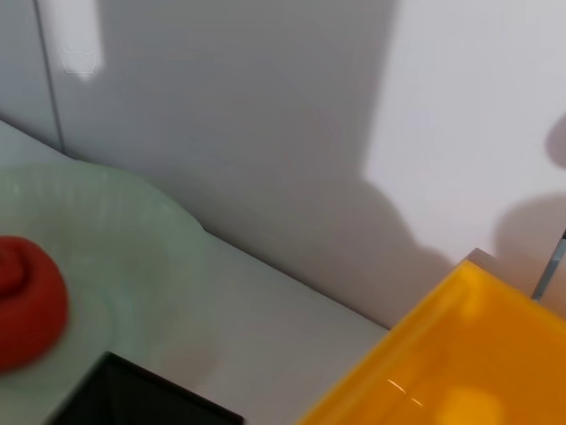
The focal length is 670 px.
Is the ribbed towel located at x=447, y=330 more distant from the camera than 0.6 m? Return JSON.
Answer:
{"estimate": null}
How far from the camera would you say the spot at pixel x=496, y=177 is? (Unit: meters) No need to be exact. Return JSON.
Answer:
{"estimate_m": 0.37}
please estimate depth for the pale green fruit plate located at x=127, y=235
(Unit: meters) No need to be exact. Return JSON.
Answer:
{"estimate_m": 0.48}
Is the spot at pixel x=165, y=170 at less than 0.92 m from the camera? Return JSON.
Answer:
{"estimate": true}
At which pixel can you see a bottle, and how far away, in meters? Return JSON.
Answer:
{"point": null, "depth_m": null}
